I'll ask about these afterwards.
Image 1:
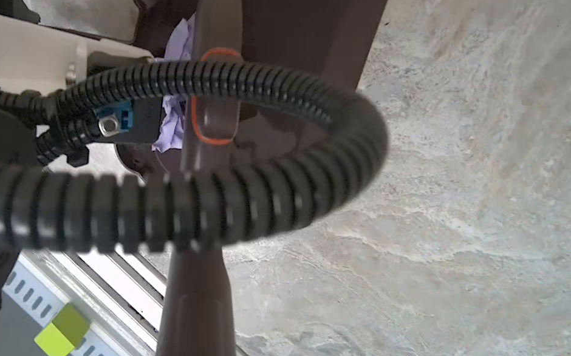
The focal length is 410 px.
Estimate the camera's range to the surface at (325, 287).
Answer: It's 32.5 cm away.
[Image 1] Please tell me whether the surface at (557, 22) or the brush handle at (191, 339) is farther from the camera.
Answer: I'd go with the surface at (557, 22).
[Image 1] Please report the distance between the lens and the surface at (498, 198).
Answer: Somewhere near 30.3 cm.
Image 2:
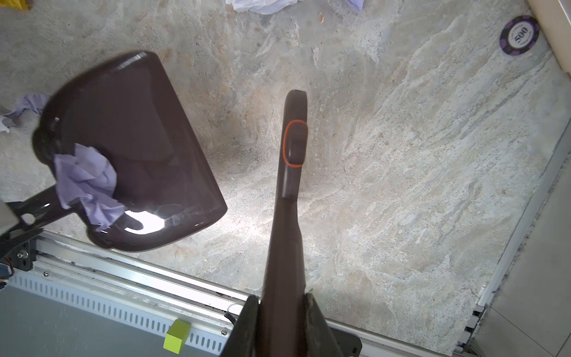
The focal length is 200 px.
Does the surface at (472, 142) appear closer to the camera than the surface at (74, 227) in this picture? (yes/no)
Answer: Yes.
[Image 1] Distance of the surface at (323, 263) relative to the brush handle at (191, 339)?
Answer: Approximately 23.5 cm.
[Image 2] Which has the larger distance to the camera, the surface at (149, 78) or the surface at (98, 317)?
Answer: The surface at (98, 317) sits farther back.
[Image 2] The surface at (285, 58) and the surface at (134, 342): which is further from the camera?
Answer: It's the surface at (134, 342).
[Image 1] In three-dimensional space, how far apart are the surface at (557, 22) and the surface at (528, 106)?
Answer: That's roughly 4.3 cm.
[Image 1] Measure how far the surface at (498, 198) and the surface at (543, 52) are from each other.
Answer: My estimate is 8.3 cm.
